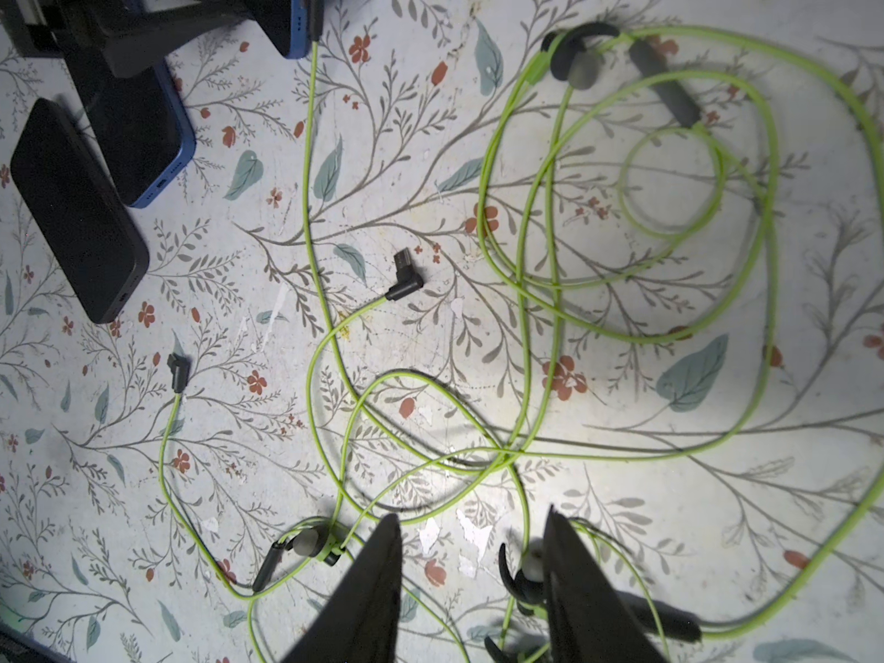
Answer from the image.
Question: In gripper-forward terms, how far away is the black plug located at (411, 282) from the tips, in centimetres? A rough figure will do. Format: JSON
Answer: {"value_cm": 11}

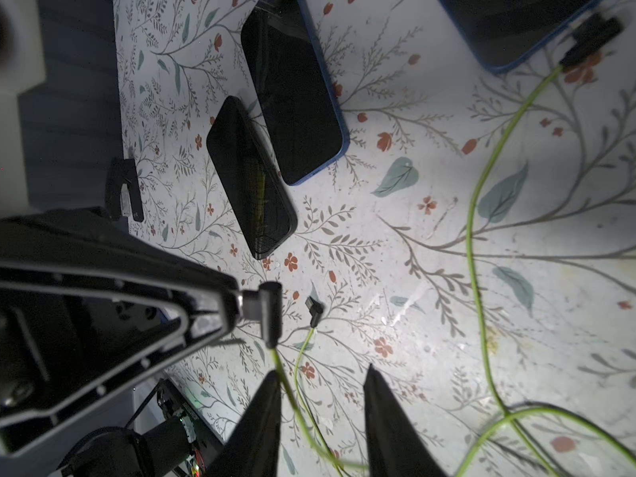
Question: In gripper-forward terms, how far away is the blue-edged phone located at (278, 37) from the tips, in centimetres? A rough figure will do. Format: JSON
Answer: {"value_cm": 20}

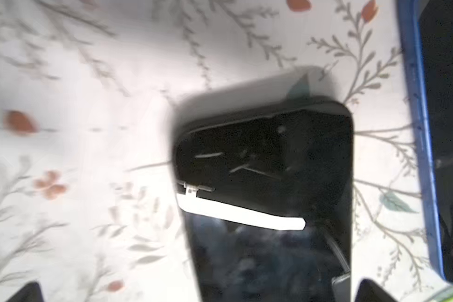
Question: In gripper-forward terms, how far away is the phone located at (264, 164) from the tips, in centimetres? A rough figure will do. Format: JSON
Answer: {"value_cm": 4}

